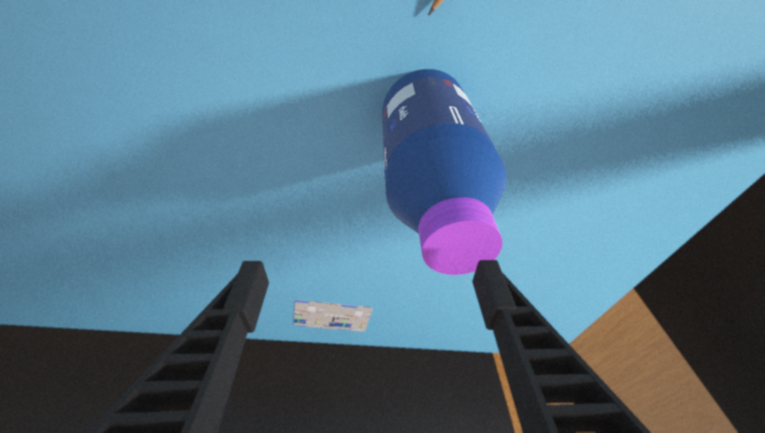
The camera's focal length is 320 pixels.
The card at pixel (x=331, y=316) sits 28 centimeters from the gripper's fingertips.
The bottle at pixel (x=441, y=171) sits 5 centimeters from the gripper's fingertips.
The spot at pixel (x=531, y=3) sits 17 centimeters from the gripper's fingertips.
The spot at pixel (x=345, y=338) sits 33 centimeters from the gripper's fingertips.
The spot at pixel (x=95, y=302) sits 39 centimeters from the gripper's fingertips.
